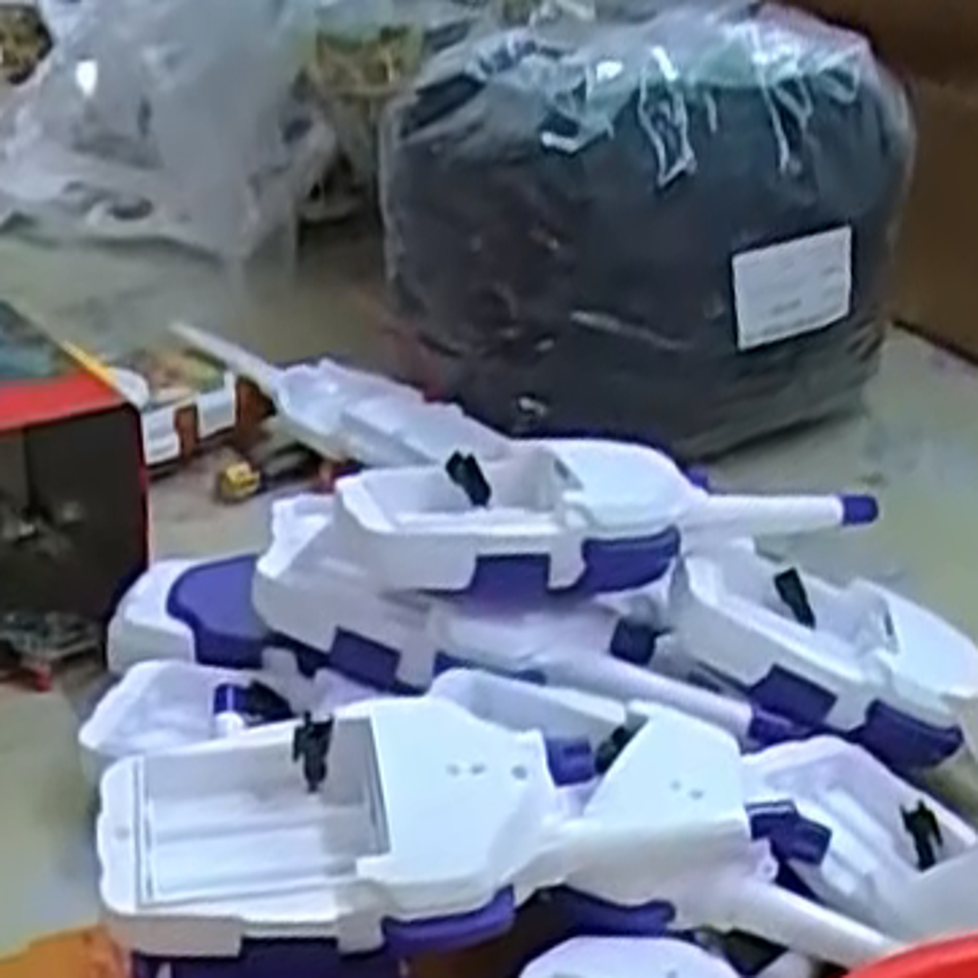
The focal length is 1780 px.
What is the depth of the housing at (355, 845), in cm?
44.1
